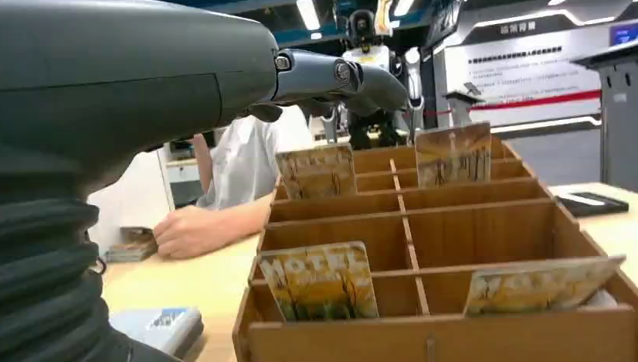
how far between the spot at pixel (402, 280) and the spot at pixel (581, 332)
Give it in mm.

Approx. 86 mm.

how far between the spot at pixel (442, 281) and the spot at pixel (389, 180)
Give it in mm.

Approx. 105 mm.

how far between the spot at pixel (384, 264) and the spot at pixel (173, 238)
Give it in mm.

Approx. 354 mm.

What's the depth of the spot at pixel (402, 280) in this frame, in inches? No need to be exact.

Approx. 8 in.

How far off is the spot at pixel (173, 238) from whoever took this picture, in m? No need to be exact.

Approx. 0.48 m.

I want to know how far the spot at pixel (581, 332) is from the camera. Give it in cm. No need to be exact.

Approx. 16 cm.

